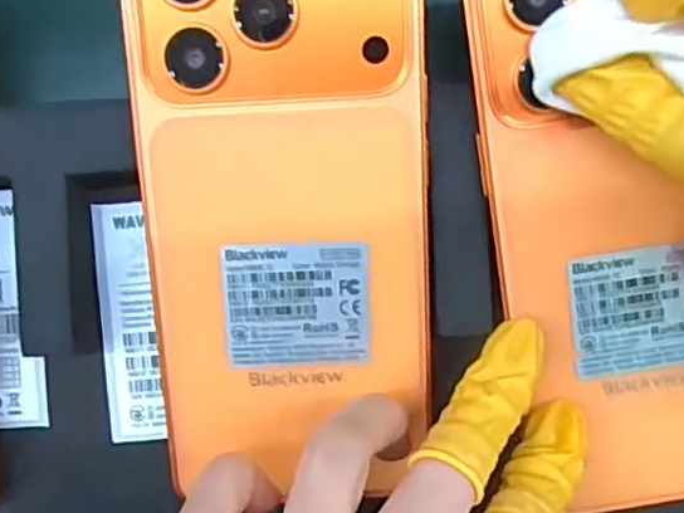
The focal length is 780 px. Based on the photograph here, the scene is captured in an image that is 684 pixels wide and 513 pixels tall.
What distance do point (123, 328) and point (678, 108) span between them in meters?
0.163

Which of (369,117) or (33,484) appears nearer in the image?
(369,117)

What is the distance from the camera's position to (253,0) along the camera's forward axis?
194 mm

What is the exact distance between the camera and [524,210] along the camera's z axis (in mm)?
209

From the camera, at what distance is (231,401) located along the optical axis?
0.219m

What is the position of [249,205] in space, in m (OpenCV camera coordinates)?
(-0.025, -0.014, 0.210)

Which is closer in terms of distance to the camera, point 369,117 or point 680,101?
point 680,101

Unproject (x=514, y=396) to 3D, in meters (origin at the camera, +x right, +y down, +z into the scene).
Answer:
(0.045, 0.036, 0.201)

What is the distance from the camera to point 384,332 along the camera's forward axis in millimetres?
218

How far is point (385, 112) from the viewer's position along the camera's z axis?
0.670ft

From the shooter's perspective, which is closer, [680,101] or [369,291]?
[680,101]

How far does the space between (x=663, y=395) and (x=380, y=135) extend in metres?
0.111

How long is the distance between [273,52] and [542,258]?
91mm

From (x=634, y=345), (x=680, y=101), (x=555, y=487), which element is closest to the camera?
(x=680, y=101)

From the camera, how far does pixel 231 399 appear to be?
218mm

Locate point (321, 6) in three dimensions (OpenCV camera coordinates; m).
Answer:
(-0.005, -0.062, 0.196)

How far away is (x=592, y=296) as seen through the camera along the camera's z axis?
8.51 inches

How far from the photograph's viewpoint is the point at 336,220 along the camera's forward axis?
0.212 m

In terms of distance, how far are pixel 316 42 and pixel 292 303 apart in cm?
7.0

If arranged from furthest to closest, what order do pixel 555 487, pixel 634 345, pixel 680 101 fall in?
pixel 634 345, pixel 555 487, pixel 680 101

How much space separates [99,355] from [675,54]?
174 millimetres

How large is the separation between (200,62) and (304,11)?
1.15 inches

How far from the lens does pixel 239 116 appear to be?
204 mm
